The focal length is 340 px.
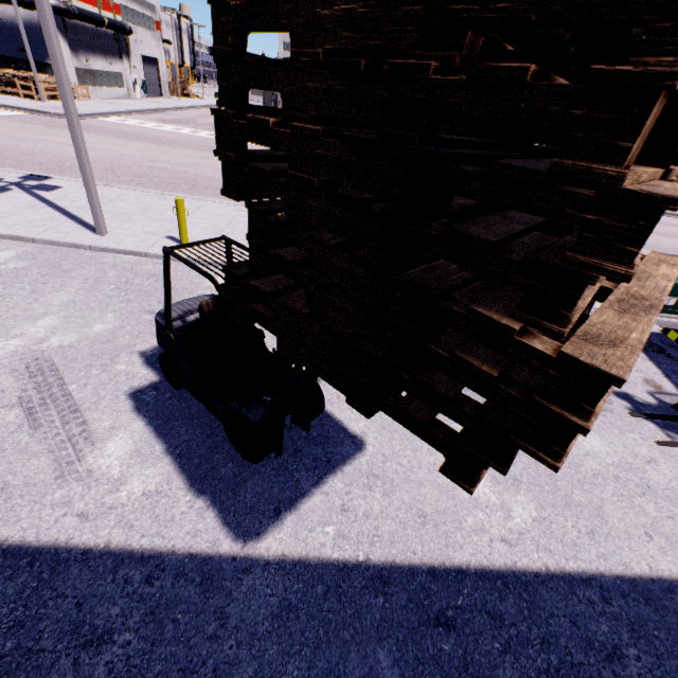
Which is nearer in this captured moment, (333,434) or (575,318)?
(575,318)

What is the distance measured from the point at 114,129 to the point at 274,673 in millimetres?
30533

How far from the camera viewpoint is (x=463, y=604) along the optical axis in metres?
3.40

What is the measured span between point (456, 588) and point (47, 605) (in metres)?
3.80

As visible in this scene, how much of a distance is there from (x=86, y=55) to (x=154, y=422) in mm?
46963

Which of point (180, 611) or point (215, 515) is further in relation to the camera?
point (215, 515)

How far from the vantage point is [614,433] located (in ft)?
18.9

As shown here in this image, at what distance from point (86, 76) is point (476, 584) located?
4996cm

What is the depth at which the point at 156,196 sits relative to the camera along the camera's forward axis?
39.4ft

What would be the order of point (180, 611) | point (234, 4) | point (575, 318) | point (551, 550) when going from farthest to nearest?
point (551, 550), point (180, 611), point (234, 4), point (575, 318)

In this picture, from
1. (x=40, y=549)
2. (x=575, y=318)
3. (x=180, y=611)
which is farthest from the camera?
(x=40, y=549)

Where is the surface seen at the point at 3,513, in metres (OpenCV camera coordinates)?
(-3.43, 1.78, 3.46)

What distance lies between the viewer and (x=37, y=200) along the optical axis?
1006cm

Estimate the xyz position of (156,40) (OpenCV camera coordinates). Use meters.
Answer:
(-24.83, -40.52, 46.06)

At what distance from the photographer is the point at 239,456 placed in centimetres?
438

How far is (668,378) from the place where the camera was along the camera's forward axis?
743 cm

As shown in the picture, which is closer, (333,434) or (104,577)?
(104,577)

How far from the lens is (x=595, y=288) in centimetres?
140

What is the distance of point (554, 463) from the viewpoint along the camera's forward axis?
115 cm

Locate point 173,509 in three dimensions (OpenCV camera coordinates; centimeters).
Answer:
(-183, 187, 374)

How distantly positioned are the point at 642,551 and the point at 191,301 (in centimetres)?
668

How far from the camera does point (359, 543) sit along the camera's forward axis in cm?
372

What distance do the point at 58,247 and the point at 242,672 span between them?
374 inches
